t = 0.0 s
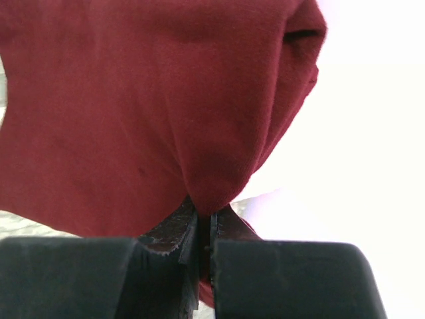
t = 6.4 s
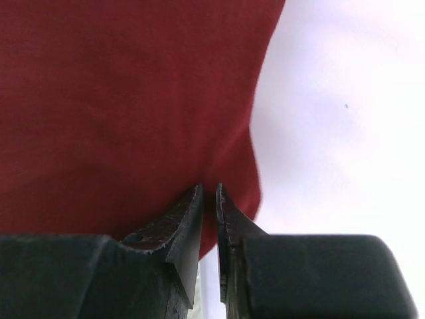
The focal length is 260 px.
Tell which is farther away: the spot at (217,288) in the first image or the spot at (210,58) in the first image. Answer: My answer is the spot at (210,58) in the first image.
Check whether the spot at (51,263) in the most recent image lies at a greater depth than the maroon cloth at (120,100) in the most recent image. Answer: Nope
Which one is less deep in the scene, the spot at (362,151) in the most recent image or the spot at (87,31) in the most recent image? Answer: That would be the spot at (87,31) in the most recent image.
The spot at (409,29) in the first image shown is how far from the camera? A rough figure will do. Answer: I'd estimate 37 centimetres.
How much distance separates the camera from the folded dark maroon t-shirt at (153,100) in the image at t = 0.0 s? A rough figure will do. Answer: About 15 centimetres.
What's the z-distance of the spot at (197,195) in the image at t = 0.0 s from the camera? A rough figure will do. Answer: 12 centimetres.
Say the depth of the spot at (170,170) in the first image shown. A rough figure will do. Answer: The depth is 16 centimetres.
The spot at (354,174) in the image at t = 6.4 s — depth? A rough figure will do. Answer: Close to 17 centimetres.
